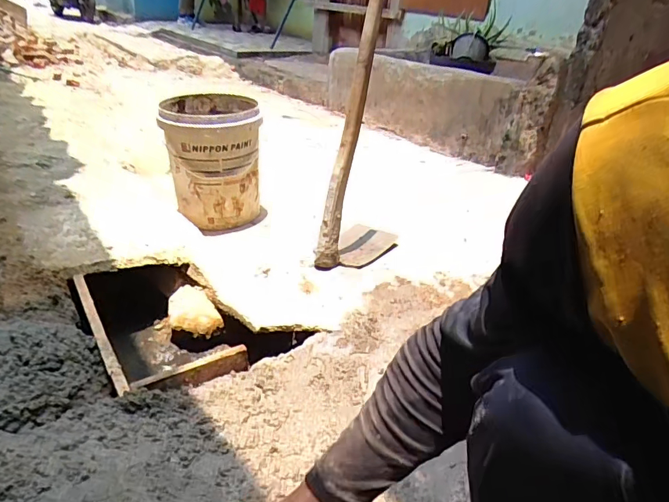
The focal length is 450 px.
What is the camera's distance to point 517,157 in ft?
6.874

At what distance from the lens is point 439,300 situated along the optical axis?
44.58 inches

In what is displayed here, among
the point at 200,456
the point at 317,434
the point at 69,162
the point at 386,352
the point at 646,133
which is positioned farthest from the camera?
the point at 69,162

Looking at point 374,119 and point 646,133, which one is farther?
point 374,119

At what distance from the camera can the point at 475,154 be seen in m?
2.379

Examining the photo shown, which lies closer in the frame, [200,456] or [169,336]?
[200,456]

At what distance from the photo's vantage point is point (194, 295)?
3.709ft

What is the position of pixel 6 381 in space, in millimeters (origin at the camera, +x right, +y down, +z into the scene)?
(-511, 203, 699)

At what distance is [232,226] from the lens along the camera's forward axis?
1.491 meters

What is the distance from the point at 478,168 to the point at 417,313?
1.431 meters

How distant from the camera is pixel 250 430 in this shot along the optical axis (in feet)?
2.319

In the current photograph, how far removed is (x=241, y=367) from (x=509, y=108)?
1.903 m

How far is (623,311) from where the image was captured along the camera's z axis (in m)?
0.207

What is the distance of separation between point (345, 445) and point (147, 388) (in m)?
0.457

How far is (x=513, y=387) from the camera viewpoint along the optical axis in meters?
0.274

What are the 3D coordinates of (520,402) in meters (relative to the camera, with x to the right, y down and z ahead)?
(0.111, 0.090, 0.269)

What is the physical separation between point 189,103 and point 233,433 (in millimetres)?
1133

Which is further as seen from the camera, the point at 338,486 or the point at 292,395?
the point at 292,395

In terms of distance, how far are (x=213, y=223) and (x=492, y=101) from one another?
1671 millimetres

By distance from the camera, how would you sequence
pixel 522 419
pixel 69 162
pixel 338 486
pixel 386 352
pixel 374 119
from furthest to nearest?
pixel 374 119, pixel 69 162, pixel 386 352, pixel 338 486, pixel 522 419

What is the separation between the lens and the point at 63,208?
122.4 centimetres

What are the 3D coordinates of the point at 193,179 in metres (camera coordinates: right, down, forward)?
(-0.430, -0.219, 1.373)

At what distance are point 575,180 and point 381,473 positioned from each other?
325mm
